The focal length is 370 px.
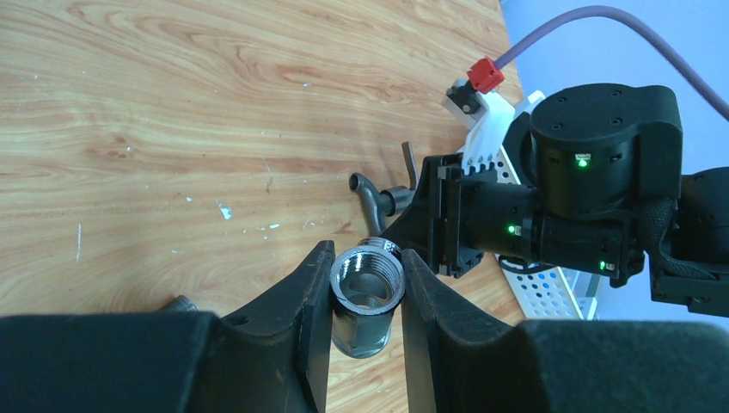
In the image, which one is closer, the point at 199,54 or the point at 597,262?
the point at 597,262

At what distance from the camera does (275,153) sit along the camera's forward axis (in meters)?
0.33

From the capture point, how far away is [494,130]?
0.952 feet

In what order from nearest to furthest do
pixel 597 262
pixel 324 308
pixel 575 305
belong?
pixel 324 308 < pixel 597 262 < pixel 575 305

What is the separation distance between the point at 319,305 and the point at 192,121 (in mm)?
255

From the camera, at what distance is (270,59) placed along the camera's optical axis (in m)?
0.35

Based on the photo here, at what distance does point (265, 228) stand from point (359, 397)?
172 millimetres

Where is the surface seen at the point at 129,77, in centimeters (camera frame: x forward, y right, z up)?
(26.4, -17.4, 9.6)

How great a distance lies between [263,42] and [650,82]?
2.211 ft

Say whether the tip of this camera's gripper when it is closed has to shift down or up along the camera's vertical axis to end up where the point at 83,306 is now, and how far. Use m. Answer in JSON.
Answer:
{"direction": "down", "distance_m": 0.039}

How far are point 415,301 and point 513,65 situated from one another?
0.77 meters

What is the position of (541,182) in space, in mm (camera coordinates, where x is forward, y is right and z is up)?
(224, 103, 17)

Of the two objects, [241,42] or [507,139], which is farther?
[507,139]

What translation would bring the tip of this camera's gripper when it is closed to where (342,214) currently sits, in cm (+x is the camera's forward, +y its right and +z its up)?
(21.5, -2.7, 1.4)

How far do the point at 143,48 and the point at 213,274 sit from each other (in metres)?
0.18

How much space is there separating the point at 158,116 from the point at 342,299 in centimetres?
23.4

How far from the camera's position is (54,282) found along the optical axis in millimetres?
213

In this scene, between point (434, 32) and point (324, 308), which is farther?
point (434, 32)

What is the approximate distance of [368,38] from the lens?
17.80 inches

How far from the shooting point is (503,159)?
17.50 inches

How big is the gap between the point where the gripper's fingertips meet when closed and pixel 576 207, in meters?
0.14

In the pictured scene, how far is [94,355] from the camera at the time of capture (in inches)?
1.26

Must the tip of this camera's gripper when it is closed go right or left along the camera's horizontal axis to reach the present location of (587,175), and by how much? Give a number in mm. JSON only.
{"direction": "right", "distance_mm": 118}

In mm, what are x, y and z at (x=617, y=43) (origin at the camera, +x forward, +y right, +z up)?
(684, 460, 311)

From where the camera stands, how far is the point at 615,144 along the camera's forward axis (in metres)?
0.18

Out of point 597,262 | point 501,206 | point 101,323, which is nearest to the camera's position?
point 101,323

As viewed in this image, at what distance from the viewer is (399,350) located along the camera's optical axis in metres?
0.37
